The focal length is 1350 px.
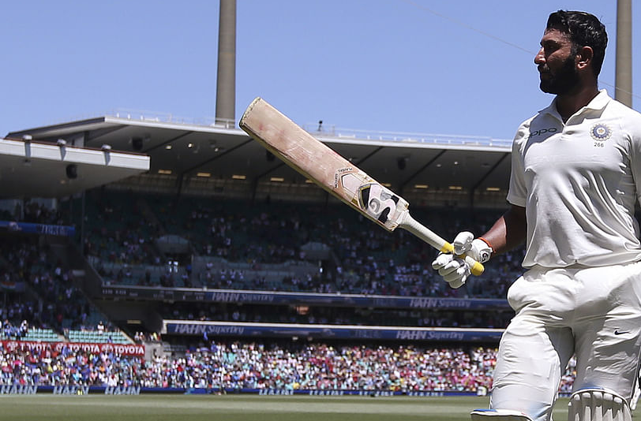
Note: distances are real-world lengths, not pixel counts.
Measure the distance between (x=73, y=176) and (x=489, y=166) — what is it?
877 inches

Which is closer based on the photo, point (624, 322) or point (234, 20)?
point (624, 322)

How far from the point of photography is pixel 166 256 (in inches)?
2807

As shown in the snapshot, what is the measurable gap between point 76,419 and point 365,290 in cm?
4509

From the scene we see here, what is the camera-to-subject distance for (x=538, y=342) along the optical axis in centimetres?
598

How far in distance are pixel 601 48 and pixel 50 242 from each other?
214 ft

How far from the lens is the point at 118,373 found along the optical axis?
189 ft

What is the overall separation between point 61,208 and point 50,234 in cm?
372

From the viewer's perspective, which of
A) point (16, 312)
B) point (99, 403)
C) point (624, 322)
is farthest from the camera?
point (16, 312)

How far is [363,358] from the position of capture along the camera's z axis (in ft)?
221

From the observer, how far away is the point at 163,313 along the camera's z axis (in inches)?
2767

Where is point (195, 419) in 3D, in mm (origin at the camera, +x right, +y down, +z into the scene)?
(-2537, 4252, 27459)

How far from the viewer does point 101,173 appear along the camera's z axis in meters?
64.5

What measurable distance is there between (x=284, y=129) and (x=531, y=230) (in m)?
1.38

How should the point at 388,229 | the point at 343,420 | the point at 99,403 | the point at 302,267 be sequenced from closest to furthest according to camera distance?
the point at 388,229
the point at 343,420
the point at 99,403
the point at 302,267

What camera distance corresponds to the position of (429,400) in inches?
2104

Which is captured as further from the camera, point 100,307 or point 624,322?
point 100,307

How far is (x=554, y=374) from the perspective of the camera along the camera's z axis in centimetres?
593

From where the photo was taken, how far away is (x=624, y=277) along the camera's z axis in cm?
595

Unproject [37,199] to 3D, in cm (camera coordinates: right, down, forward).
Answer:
(-1474, -56, 7042)

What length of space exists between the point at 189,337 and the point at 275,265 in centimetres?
620

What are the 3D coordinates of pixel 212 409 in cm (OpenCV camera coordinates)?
(-276, 510, 3463)

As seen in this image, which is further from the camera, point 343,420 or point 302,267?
point 302,267
